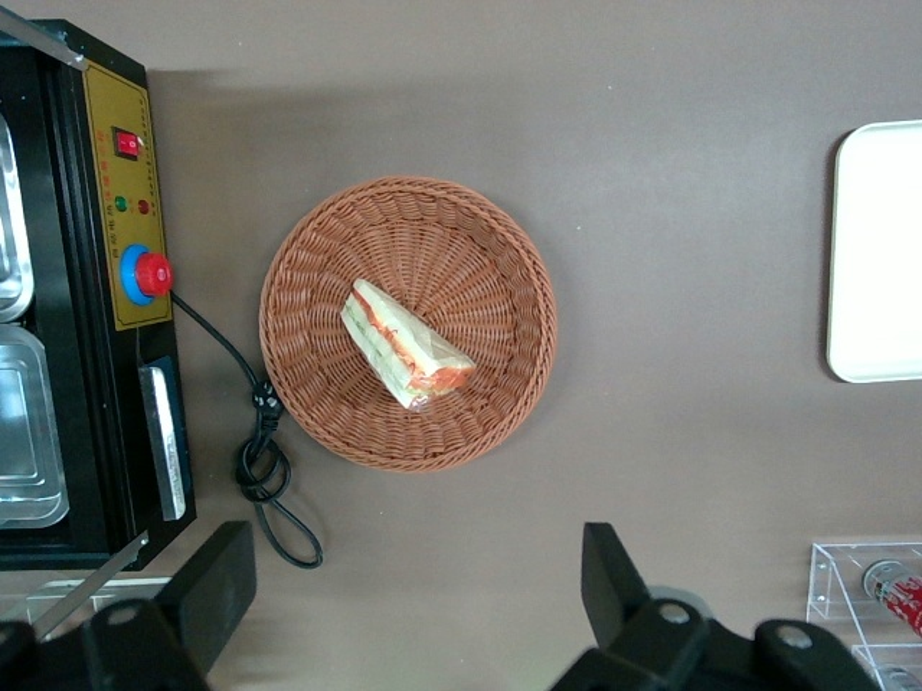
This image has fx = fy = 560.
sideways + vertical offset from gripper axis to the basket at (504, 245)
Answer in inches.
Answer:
2.1 right; 3.6 up
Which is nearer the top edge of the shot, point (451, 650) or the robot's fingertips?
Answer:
the robot's fingertips
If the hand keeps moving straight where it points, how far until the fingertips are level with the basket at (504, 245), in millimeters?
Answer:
399
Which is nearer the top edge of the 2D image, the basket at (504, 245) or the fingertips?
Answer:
the basket at (504, 245)
